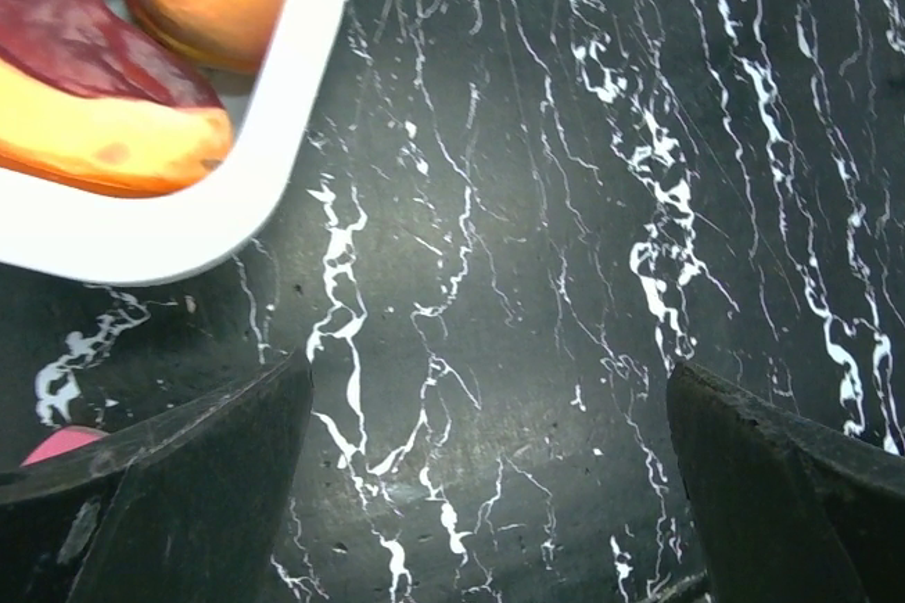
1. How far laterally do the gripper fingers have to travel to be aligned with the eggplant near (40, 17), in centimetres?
left: 15.7 cm
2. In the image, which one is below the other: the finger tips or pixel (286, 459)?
pixel (286, 459)
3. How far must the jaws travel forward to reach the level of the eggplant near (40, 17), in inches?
about 4.8 in
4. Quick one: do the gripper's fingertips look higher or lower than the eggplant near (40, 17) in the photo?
lower
